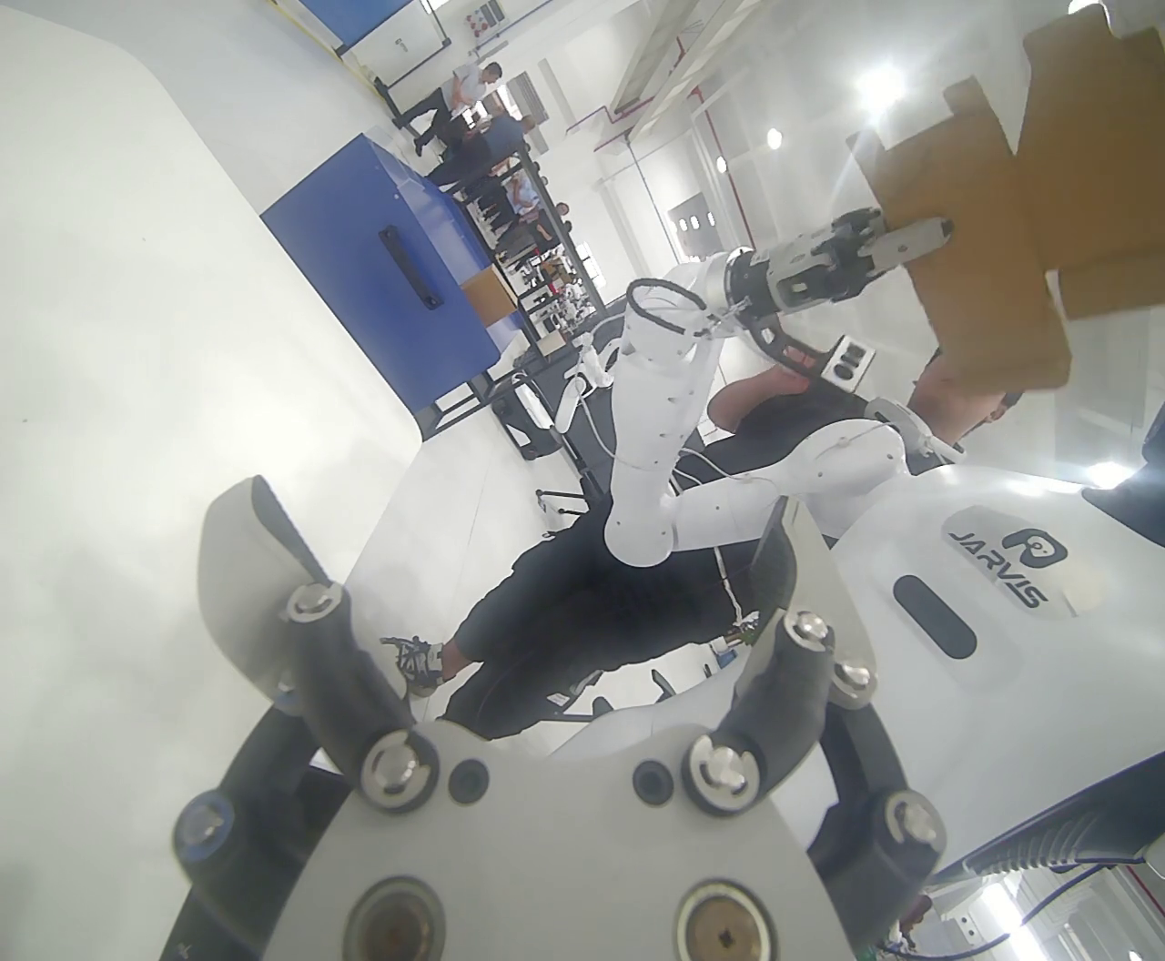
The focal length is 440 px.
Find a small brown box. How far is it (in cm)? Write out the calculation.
Pixel: (487, 288)
Edge pixels: (477, 274), (503, 317)
Size in pixels = sqrt((503 - 477)^2 + (317 - 274)^2) = 50 px
Real size ≈ 8.9 cm
Depth = focal length * real size / size in pixels = 440 * 8.9 / 50 = 78.3 cm
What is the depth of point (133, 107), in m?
0.41
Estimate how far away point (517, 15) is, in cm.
446.2
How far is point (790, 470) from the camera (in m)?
0.54
